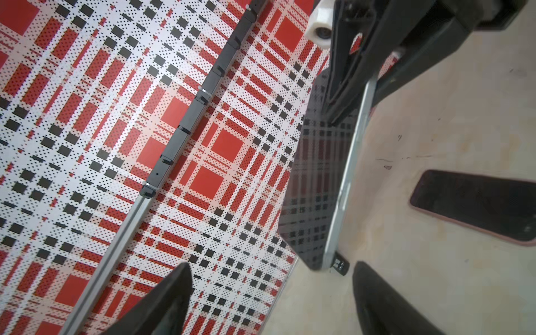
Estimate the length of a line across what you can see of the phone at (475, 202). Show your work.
Real size ≈ 7.4 cm
Opposite edges: (472, 228), (479, 175)
Size in the image = √((479 - 472)² + (228 - 175)²) = 53 px
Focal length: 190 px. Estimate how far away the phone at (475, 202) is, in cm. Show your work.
Depth = focal length × real size / size in the image = 190 × 7.4 / 53 = 26.5 cm
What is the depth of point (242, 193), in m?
0.573
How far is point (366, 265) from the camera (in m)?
0.085
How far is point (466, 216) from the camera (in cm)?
26.2
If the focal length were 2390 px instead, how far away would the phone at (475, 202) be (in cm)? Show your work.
Depth = focal length × real size / size in the image = 2390 × 7.4 / 53 = 333.7 cm
